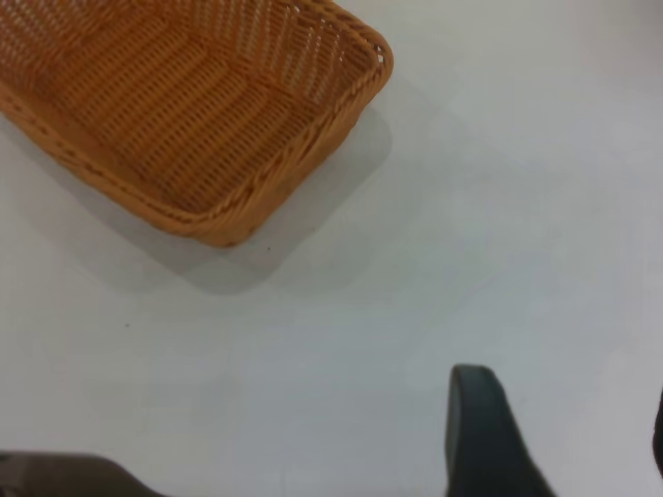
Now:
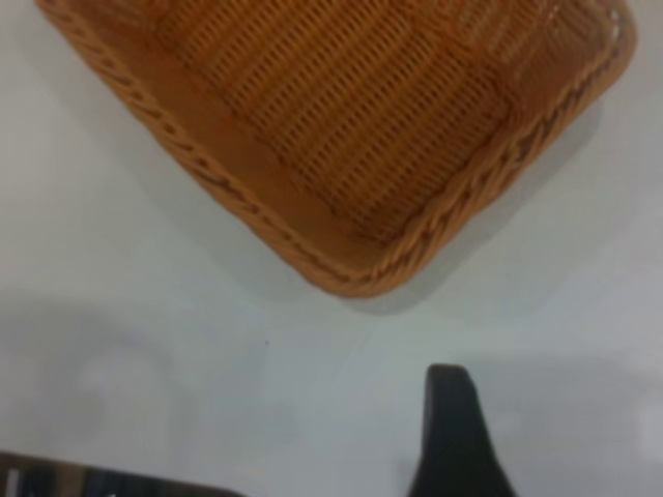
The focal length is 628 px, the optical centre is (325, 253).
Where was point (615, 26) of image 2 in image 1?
[380, 55]
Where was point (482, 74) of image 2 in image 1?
[301, 112]
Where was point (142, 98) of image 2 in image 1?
[21, 110]
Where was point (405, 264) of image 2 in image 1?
[234, 208]
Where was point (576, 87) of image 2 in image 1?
[353, 92]
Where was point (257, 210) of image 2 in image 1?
[116, 184]
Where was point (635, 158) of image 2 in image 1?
[418, 167]
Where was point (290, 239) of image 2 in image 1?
[143, 201]
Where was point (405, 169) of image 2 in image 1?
[245, 179]
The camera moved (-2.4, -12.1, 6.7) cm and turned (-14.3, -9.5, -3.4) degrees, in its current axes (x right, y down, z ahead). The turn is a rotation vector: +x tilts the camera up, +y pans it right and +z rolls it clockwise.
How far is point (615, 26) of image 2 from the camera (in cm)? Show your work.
Same point in image 1: (380, 55)
Lens distortion: small
Corrected for the turn = (380, 55) rotated by (14.3, 9.5, 3.4) degrees = (521, -139)
Shift in y = -139 − 26 = -165 px
Pixels from centre = -139 − 253 = -392 px
Depth = (focal length × move down − pixels from centre × move ahead) ÷ shift = (628 × (-12.1) − (-392) × 6.7) ÷ (-165) = (-7598.8 − (-2626.4)) ÷ (-165) = -4972.4 ÷ (-165) = 30.1 cm
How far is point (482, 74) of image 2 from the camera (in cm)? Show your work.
Same point in image 1: (301, 112)
Lens distortion: small
Corrected for the turn = (301, 112) rotated by (14.3, 9.5, 3.4) degrees = (423, -67)
Shift in y = -67 − 74 = -141 px
Pixels from centre = -67 − 253 = -320 px
Depth = (focal length × move down − pixels from centre × move ahead) ÷ shift = (628 × (-12.1) − (-320) × 6.7) ÷ (-141) = (-7598.8 − (-2144)) ÷ (-141) = -5454.8 ÷ (-141) = 38.7 cm
